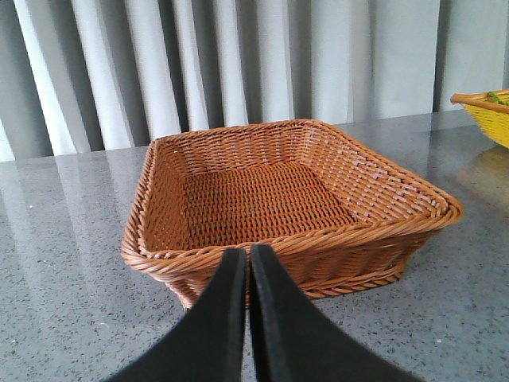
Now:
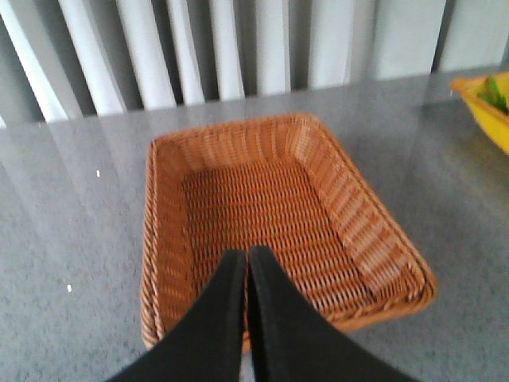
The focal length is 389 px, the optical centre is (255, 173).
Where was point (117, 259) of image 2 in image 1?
[105, 241]
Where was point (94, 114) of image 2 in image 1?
[102, 149]
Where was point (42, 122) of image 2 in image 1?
[50, 156]
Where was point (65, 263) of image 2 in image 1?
[49, 246]
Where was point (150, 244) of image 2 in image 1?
[141, 196]
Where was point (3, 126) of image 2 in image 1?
[12, 159]
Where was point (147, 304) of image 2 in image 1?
[130, 231]
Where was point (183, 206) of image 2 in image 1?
[181, 197]
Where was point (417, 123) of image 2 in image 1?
[425, 142]
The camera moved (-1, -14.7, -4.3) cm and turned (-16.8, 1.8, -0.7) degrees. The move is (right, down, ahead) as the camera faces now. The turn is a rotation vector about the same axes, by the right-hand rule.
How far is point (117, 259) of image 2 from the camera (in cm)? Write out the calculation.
Match in image 1: (105, 241)
Lens distortion: small
With the camera's turn undone = (105, 241) rotated by (16.8, -1.8, 0.7) degrees = (92, 124)
Shift in y = 124 - 259 = -135 px
Pixels from centre = 124 - 173 = -49 px
Depth = (focal length · move down - pixels from centre · move ahead) / shift = (389 · (-14.7) - (-49) · (-4.3)) / (-135) = (-5718.3 - 210.7) / (-135) = -5929 / (-135) = 43.9 cm
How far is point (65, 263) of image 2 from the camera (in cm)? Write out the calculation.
Match in image 1: (49, 246)
Lens distortion: small
With the camera's turn undone = (49, 246) rotated by (16.8, -1.8, 0.7) degrees = (35, 129)
Shift in y = 129 - 263 = -134 px
Pixels from centre = 129 - 173 = -44 px
Depth = (focal length · move down - pixels from centre · move ahead) / shift = (389 · (-14.7) - (-44) · (-4.3)) / (-134) = (-5718.3 - 189.2) / (-134) = -5907.5 / (-134) = 44.1 cm
